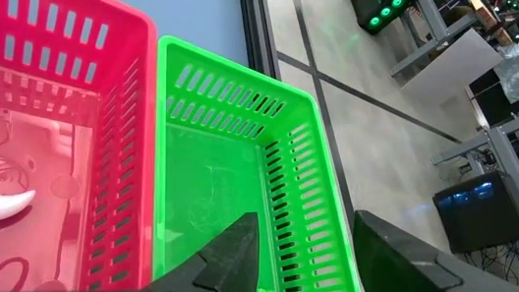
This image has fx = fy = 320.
The green basket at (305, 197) sits 11 centimeters from the gripper's fingertips.
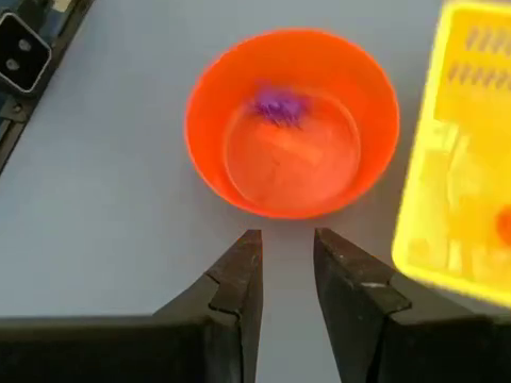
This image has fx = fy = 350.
The orange bowl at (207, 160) sits 11 centimeters from the gripper's fingertips.
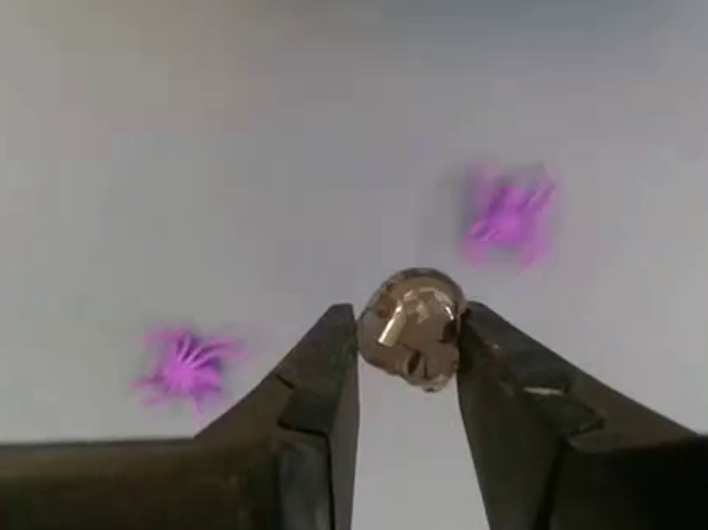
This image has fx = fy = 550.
The small dark shiny trinket at (415, 323) sits 1 centimeter from the gripper's fingertips.
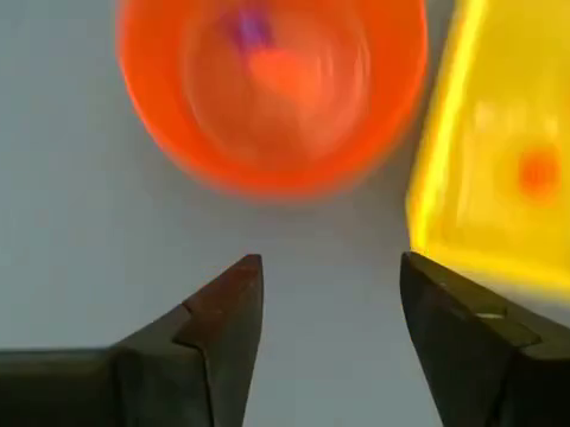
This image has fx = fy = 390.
The purple trinket at (248, 27) sits 13 centimeters from the gripper's fingertips.
